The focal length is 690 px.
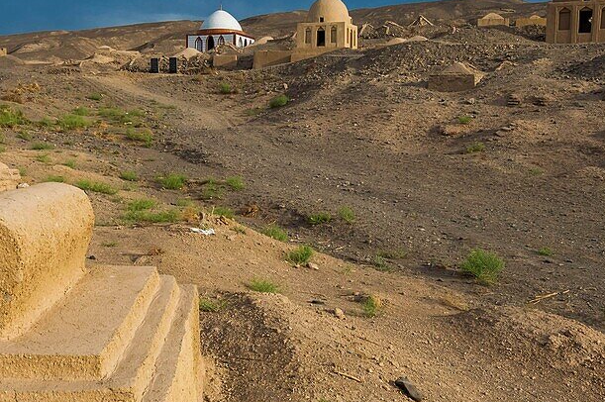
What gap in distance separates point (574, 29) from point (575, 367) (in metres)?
24.6

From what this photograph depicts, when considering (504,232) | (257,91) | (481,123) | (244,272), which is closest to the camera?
(244,272)

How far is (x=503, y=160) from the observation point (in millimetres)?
14001

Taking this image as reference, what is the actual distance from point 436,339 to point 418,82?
16.1 m

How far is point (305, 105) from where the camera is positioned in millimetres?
20454

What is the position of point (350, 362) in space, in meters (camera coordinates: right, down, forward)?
(0.29, 1.01, 4.39)

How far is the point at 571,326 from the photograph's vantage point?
5454 millimetres

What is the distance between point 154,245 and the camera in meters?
6.88

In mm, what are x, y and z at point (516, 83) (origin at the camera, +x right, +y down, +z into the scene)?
(5543, -3067, 18932)

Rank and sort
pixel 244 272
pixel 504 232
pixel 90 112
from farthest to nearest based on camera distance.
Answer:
pixel 90 112
pixel 504 232
pixel 244 272

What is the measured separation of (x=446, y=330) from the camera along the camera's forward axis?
5.52m

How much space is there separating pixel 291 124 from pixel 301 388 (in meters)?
15.1

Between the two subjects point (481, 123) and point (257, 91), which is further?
point (257, 91)

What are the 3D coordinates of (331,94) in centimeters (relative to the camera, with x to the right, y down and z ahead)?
(82, -316, 2090)

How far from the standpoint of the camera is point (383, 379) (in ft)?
14.2

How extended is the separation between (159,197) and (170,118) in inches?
398

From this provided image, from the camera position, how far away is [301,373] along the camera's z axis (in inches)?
163

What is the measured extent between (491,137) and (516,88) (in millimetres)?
3781

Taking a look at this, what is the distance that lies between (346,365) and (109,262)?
282cm

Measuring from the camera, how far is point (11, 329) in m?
2.93

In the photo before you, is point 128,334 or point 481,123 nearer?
point 128,334

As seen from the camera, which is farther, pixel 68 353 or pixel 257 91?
pixel 257 91

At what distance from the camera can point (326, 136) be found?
680 inches
